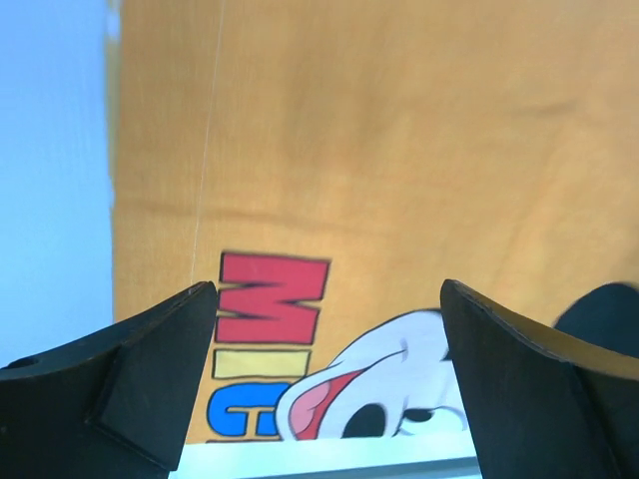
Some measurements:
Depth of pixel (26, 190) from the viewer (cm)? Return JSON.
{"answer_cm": 21.6}
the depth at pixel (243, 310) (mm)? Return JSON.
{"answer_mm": 278}
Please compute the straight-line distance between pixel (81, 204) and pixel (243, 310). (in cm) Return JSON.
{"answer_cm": 12.2}
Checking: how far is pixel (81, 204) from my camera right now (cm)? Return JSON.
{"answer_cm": 22.5}
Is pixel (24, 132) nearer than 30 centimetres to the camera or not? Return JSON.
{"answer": true}
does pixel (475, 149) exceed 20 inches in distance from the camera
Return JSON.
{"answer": false}
